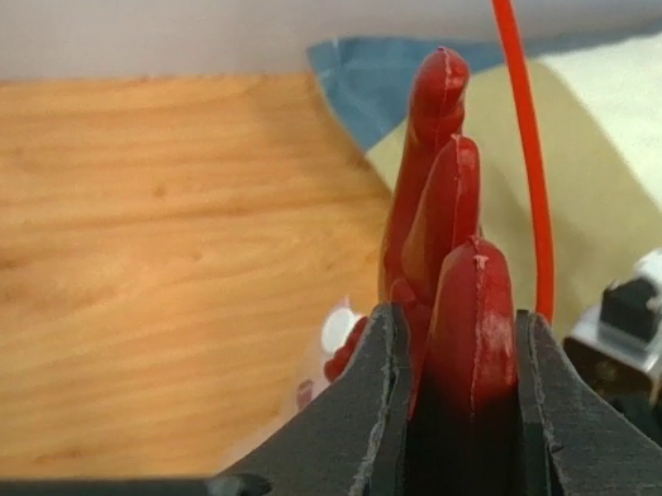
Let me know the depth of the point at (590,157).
around 50.6 cm
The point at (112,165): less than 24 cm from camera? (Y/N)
N
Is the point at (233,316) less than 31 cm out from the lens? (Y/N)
N
